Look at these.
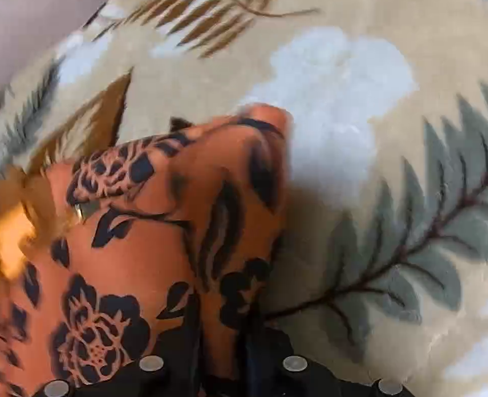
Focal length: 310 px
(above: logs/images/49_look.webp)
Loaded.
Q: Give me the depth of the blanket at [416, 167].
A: 11.6 cm.
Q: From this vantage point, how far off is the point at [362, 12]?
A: 15.4 cm.
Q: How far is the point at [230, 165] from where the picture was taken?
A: 10.7 cm.
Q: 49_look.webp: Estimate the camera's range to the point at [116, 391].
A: 6.1 cm.
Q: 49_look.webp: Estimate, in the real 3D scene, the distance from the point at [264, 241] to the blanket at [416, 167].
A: 7.2 cm.
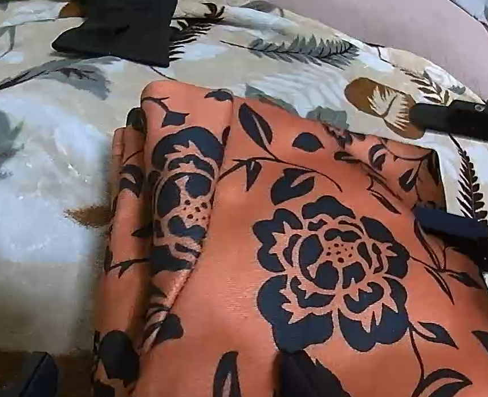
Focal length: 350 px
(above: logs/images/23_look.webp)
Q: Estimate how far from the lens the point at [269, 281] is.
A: 11.6 cm.
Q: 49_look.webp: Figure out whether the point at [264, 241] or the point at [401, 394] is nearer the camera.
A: The point at [401, 394].
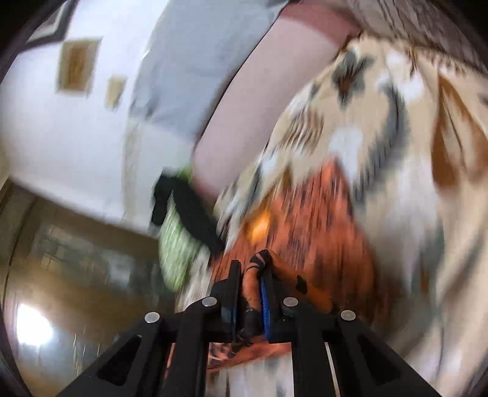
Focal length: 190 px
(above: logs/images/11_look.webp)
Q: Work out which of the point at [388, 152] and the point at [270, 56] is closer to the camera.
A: The point at [388, 152].
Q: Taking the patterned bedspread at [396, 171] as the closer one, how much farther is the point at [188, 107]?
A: 40.5 cm.
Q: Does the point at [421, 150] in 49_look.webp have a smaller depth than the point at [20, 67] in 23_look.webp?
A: Yes.
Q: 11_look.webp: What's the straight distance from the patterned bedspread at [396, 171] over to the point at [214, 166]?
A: 56.7 cm.
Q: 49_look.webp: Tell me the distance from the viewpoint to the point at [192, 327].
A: 9.3 cm.
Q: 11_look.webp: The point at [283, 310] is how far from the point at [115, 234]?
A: 158.2 cm.
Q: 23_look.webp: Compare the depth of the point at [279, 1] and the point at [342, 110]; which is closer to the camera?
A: The point at [342, 110].
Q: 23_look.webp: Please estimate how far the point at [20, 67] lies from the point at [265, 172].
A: 27.7 cm.
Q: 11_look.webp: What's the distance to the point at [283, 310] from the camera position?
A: 7.0 cm.
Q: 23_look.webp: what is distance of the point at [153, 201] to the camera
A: 12.9 cm.
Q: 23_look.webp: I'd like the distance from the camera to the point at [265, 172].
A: 14.9 cm.
